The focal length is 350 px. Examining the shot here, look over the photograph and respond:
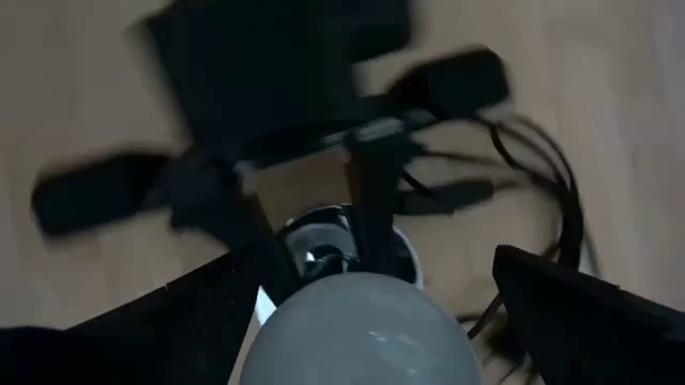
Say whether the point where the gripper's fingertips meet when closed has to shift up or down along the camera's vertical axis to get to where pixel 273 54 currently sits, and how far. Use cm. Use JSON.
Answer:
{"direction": "up", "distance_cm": 5.0}

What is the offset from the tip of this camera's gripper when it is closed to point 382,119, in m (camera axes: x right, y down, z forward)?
(0.006, -0.051, 0.041)

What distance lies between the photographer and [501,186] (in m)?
0.232

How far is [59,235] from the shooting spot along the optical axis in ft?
0.412

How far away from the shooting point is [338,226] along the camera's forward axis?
0.206 meters

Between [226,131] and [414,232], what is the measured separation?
16.7 centimetres

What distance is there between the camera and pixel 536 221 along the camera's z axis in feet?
0.768

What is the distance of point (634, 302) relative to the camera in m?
0.067

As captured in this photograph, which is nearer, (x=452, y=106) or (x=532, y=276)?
(x=532, y=276)

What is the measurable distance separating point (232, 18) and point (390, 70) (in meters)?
0.168

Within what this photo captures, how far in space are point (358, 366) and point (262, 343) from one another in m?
0.024

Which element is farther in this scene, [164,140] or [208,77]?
[164,140]

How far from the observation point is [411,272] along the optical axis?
8.51 inches

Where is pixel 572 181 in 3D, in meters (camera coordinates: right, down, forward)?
(0.157, -0.009, 0.238)

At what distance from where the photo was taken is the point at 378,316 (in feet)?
0.279

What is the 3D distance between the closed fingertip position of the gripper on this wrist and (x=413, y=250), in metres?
0.119

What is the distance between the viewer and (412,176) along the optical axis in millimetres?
226

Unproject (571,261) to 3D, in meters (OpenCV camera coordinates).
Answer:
(0.154, 0.046, 0.234)

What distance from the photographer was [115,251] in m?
0.204

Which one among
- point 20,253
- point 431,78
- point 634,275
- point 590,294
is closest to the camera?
point 590,294

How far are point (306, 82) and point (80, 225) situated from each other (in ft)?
0.348

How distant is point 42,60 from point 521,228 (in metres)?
0.318

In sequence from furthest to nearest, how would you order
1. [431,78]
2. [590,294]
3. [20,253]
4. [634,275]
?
[634,275] → [20,253] → [431,78] → [590,294]

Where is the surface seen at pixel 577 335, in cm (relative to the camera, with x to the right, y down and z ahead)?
(4.9, 3.0, 7.2)

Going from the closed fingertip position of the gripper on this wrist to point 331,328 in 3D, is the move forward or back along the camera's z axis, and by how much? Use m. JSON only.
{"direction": "back", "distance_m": 0.026}

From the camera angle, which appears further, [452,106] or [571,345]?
[452,106]

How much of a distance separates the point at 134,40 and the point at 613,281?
35.3 centimetres
